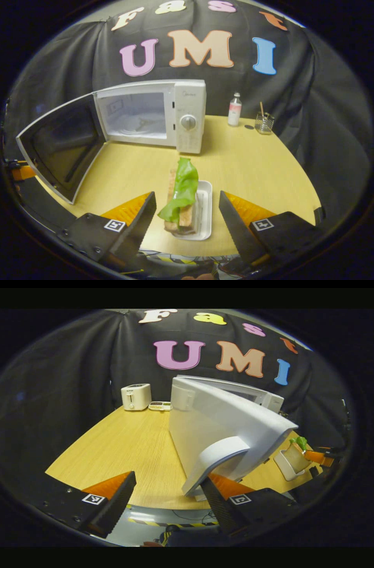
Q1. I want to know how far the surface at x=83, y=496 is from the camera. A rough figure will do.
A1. 56 millimetres

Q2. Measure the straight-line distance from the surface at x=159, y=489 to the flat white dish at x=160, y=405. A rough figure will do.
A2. 538 millimetres

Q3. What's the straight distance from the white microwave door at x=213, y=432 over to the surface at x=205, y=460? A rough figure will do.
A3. 57 millimetres

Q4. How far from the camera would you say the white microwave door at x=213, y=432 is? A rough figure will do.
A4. 155 millimetres

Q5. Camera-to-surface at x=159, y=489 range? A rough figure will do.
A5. 230 millimetres

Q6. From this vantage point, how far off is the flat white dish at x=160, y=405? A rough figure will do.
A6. 672 millimetres

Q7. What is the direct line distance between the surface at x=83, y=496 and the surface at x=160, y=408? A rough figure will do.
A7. 623 millimetres

